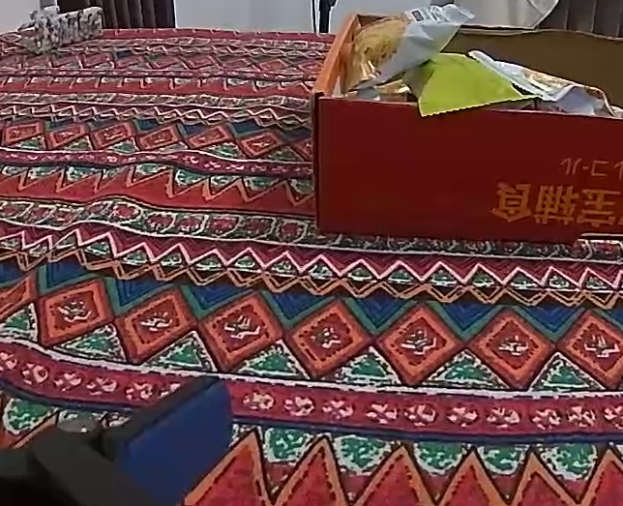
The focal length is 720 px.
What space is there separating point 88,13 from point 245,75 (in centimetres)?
25.9

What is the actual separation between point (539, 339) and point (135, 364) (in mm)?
159

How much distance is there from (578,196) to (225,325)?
0.178m

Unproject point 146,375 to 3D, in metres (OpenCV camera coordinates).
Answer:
(-0.063, 0.046, 0.264)

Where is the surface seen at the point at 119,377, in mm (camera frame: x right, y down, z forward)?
(-73, 47, 263)

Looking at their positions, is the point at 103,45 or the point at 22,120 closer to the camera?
the point at 22,120

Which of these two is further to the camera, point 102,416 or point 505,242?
point 505,242

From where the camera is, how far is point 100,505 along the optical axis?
0.259 feet

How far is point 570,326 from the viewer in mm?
288

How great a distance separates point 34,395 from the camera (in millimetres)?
251

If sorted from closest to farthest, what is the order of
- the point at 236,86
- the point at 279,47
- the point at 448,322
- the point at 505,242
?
the point at 448,322 → the point at 505,242 → the point at 236,86 → the point at 279,47

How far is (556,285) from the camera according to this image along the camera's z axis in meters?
0.317

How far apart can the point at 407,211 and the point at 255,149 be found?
15.1 centimetres

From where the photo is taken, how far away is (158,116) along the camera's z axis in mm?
524

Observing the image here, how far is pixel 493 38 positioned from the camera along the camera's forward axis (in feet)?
1.696

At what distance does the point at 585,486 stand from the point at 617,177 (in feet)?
0.568

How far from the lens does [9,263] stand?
1.090 feet

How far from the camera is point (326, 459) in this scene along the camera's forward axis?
0.227 m

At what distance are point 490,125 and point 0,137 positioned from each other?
1.141 ft

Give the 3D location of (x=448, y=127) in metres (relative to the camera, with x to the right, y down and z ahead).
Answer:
(0.062, -0.058, 0.324)

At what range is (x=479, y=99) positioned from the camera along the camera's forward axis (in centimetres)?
32.3

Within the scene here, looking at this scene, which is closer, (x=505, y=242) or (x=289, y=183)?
(x=505, y=242)

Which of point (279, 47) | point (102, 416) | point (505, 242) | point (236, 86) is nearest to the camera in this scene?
point (102, 416)
